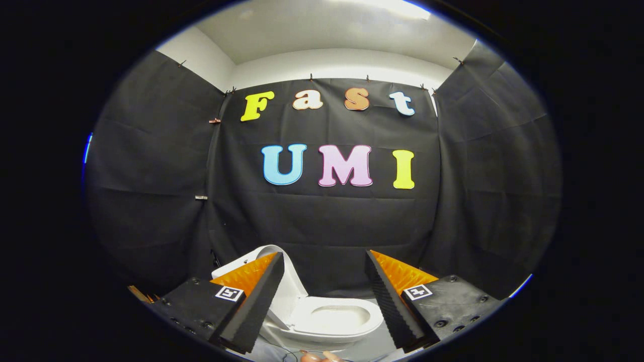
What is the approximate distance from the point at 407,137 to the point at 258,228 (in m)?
1.254

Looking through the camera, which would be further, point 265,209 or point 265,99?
point 265,99

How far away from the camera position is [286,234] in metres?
0.975

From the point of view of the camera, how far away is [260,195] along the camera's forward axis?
1004mm

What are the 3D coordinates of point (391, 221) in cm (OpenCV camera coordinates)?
(40.2, 24.3, 94.8)

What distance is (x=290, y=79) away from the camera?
1.276 meters

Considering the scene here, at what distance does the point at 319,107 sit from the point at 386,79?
83.2cm

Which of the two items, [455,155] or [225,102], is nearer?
[455,155]

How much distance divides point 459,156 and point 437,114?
1.709 feet

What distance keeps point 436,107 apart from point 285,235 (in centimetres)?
167.3

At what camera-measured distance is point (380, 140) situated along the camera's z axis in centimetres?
104.6

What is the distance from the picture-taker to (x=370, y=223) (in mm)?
953

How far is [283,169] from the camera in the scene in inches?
40.88

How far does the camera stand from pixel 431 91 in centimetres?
112.4

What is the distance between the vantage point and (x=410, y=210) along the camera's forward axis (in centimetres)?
94.9

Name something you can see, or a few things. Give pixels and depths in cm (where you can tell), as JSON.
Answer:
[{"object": "white ceiling", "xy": [327, 30]}, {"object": "black cloth wall", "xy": [327, 221], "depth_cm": 96.9}]

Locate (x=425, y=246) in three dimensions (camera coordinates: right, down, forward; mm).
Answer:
(690, 466, 932)

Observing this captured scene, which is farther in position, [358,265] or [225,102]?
[225,102]
